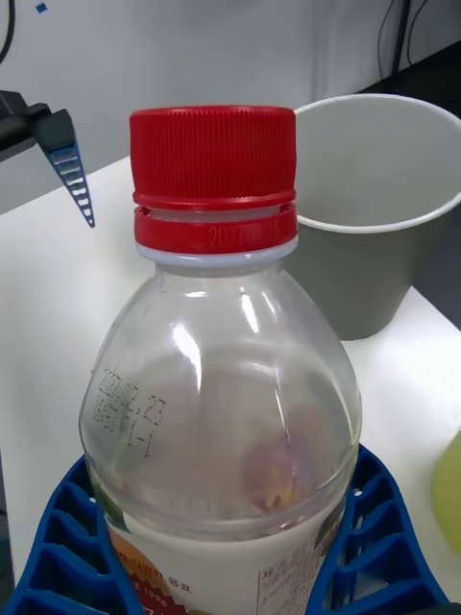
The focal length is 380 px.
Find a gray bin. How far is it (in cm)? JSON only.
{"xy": [374, 268], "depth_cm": 35.3}
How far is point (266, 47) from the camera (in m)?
1.652
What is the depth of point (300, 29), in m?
1.659
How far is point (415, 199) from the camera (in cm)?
44.5
